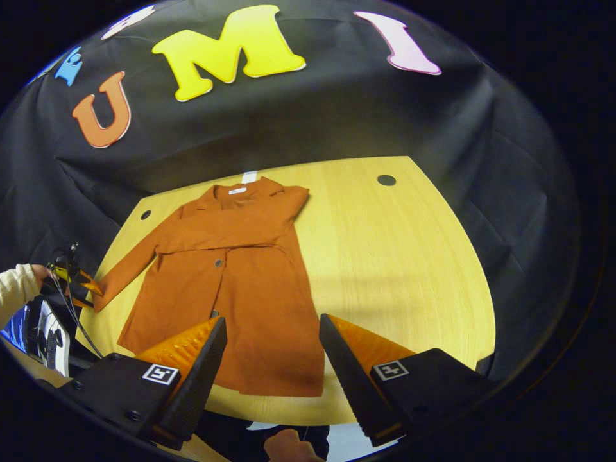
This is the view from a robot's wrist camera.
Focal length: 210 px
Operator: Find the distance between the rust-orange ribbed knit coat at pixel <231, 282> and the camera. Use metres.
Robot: Around 0.371 metres
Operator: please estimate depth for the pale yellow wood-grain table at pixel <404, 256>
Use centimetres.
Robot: Around 37.3 centimetres
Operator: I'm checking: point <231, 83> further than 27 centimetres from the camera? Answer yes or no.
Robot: Yes
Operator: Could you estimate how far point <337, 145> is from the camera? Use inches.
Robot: Around 22.9 inches
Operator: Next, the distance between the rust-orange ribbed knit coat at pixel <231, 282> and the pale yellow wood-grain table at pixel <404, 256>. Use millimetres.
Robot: Around 345 millimetres
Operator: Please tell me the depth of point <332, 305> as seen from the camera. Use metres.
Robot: Around 0.328 metres
